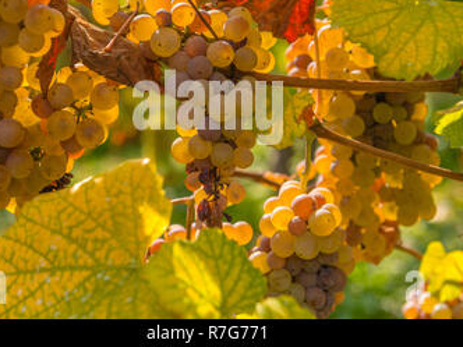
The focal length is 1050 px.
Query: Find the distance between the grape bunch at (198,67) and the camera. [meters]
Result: The grape bunch at (198,67) sits about 0.536 m away.
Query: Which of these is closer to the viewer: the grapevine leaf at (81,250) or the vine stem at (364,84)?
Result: Going with the grapevine leaf.
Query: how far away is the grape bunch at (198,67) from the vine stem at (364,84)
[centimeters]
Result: That's roughly 10.6 cm.
